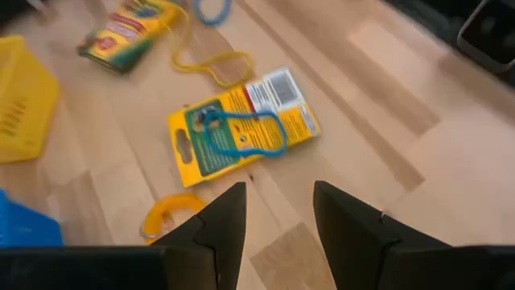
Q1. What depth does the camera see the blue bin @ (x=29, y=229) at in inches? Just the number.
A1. 7.2

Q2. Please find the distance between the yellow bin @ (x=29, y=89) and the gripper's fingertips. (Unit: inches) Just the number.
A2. 10.7

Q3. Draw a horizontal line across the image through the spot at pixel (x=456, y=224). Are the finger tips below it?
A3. no

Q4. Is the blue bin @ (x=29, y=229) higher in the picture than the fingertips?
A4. no

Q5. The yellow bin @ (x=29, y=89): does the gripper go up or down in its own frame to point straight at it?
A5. up

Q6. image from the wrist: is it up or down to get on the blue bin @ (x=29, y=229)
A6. down

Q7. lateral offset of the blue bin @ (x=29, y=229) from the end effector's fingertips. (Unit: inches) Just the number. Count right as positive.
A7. -6.8

